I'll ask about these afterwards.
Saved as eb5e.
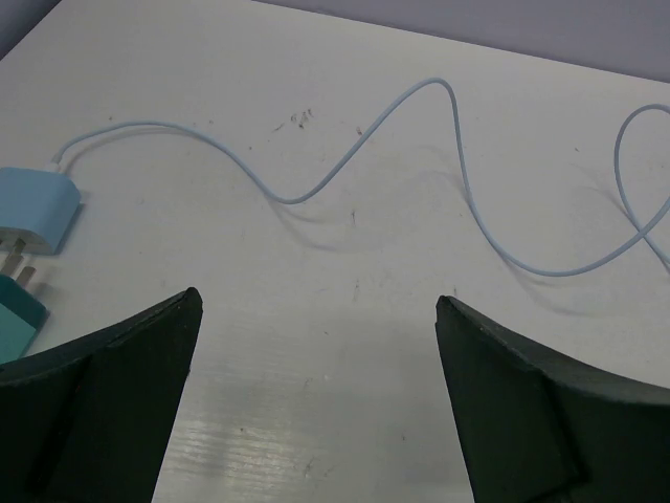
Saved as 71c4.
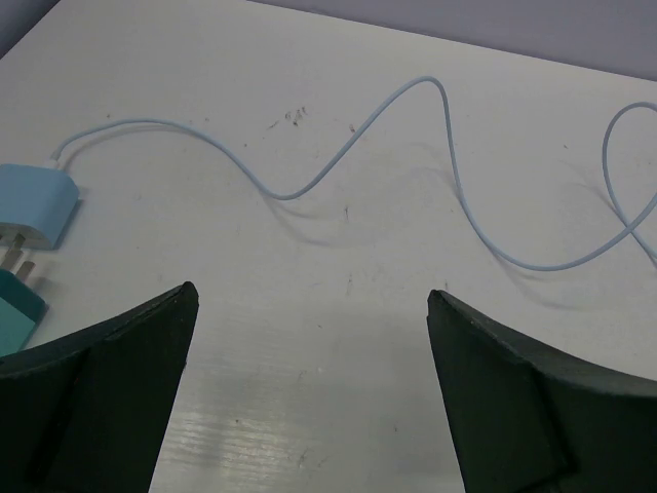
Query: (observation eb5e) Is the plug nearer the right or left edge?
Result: left
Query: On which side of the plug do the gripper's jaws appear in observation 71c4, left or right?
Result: right
